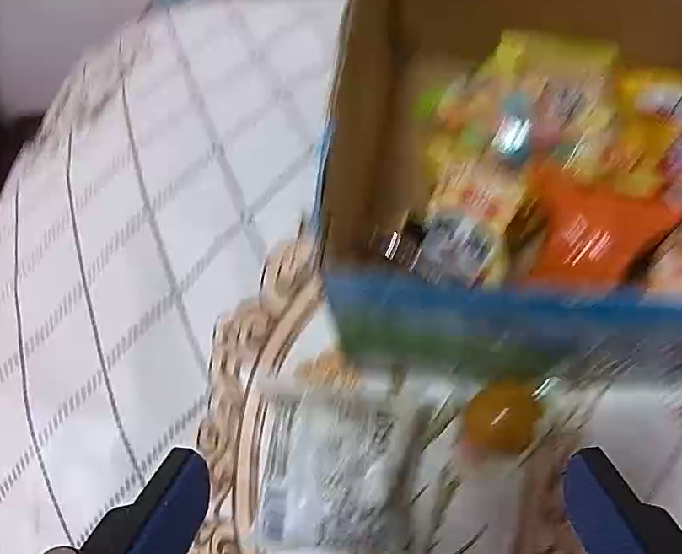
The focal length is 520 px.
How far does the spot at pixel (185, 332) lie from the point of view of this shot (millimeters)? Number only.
258

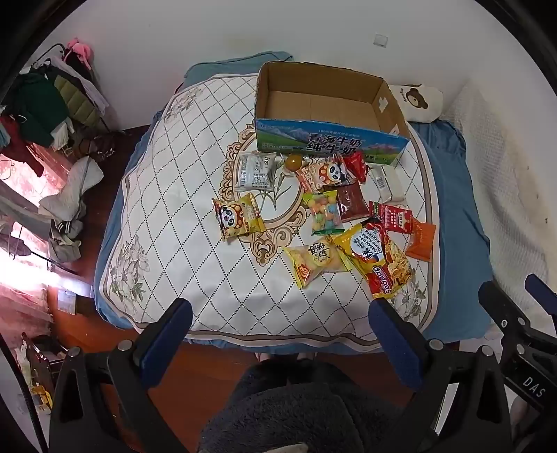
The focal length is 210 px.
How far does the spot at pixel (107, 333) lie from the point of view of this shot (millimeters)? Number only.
947

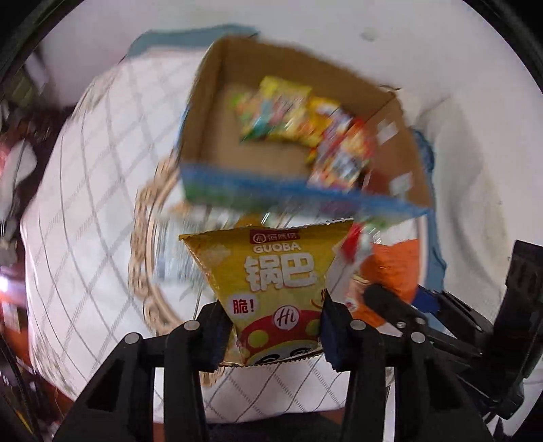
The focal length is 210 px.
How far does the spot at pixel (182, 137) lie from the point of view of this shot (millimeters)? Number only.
163

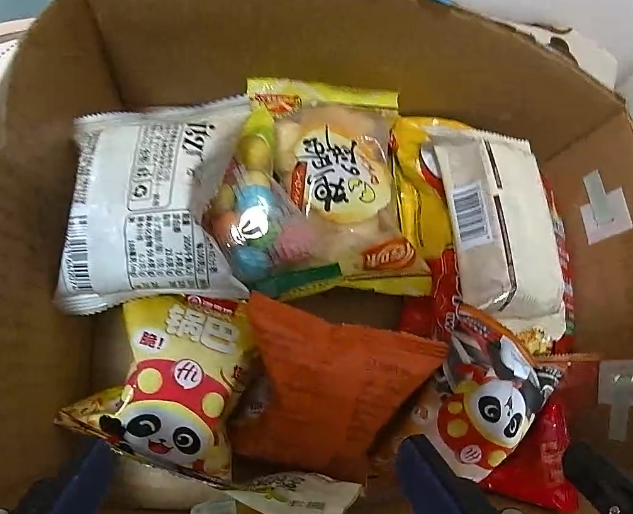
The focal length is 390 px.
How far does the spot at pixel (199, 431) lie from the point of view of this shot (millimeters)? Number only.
121

